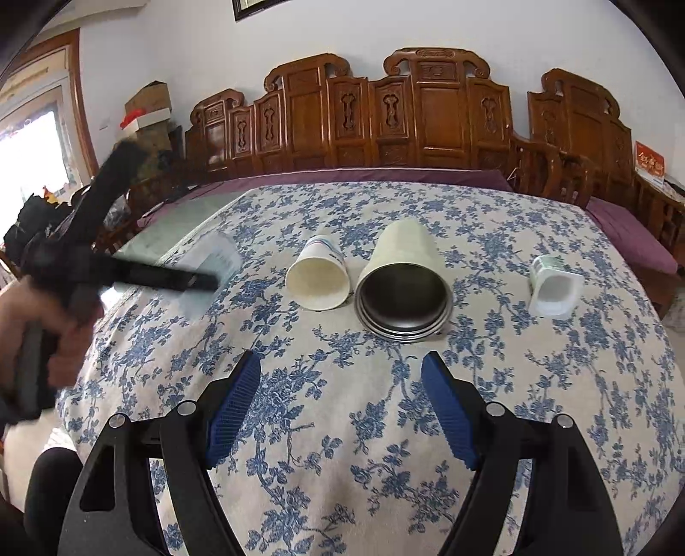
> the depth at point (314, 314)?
306 mm
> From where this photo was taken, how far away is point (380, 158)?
1182 mm
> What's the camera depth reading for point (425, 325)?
252 mm
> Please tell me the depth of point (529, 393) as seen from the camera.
183 mm
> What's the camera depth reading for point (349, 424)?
198 mm
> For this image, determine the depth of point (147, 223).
1198 mm
